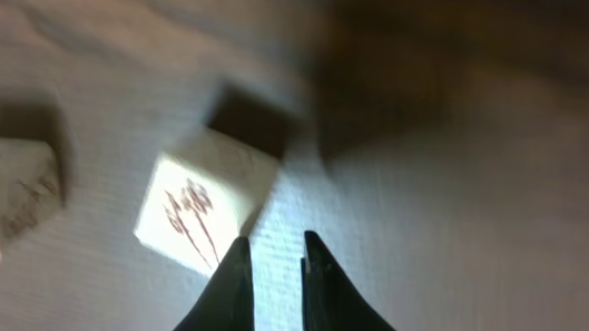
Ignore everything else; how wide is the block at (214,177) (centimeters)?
3 cm, roughly.

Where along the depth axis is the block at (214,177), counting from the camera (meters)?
Roughly 0.09 m.

